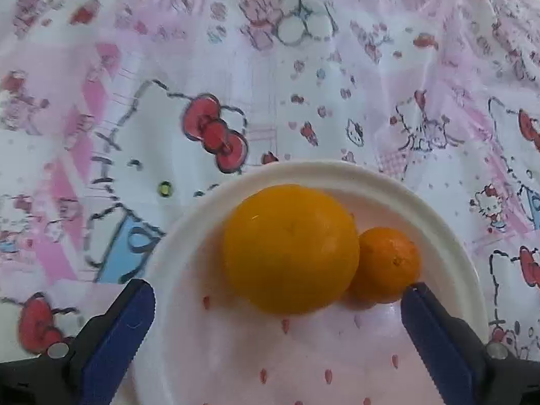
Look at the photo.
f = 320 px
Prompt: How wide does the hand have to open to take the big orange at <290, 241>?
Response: 6.4 centimeters

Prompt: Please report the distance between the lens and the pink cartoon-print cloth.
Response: 21.2 centimeters

